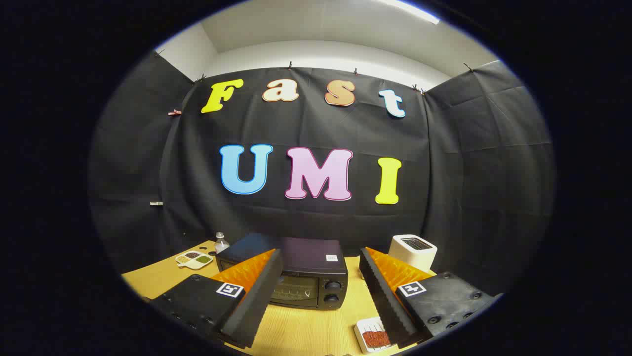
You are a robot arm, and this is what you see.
distance camera to pixel 335,222 (centimeters)	85.4
the bottle at 221,243 depth value (centimeters)	46.5
pixel 335,217 depth (centimeters)	85.5
